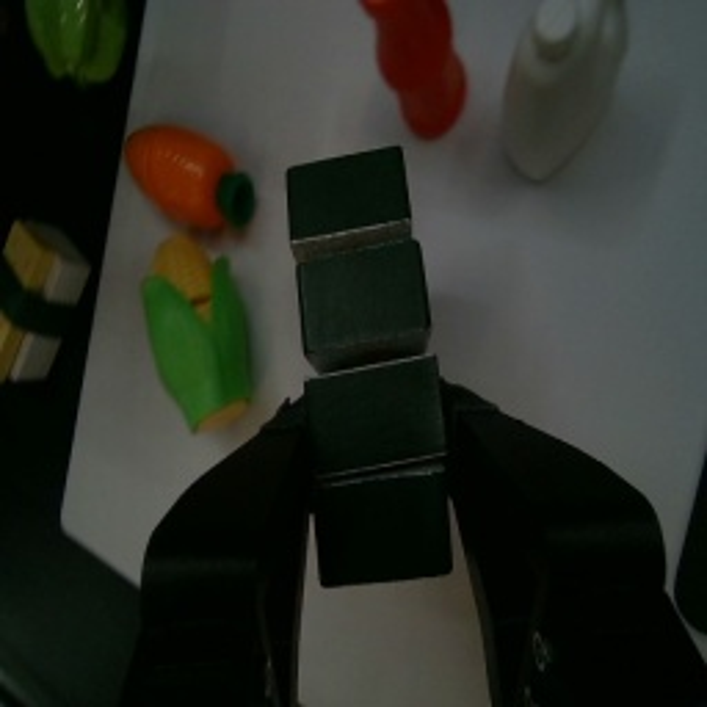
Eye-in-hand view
Query: How far back from the lens is the red bottle at (418, 56)?
a) 8.8 centimetres
b) 14.9 centimetres
c) 25.3 centimetres
Result: b) 14.9 centimetres
Query: Which has the larger distance to the camera, the corn cob at (194, 332) or the white bottle at (567, 89)?
a) the corn cob
b) the white bottle
Result: a) the corn cob
Query: Which sits further from the lens, the spot at (399, 67) or the carrot at (189, 169)?
a) the spot at (399, 67)
b) the carrot at (189, 169)
Result: b) the carrot at (189, 169)
Query: Let me know the depth of the spot at (272, 360).
a) 21.3 centimetres
b) 46.4 centimetres
Result: a) 21.3 centimetres
Query: Find the depth of the spot at (48, 578).
a) 27.0 centimetres
b) 15.8 centimetres
Result: a) 27.0 centimetres
Query: Ranking the spot at (222, 252) and the spot at (481, 53) by distance from the camera, which comes out farther?
a) the spot at (222, 252)
b) the spot at (481, 53)
Result: a) the spot at (222, 252)
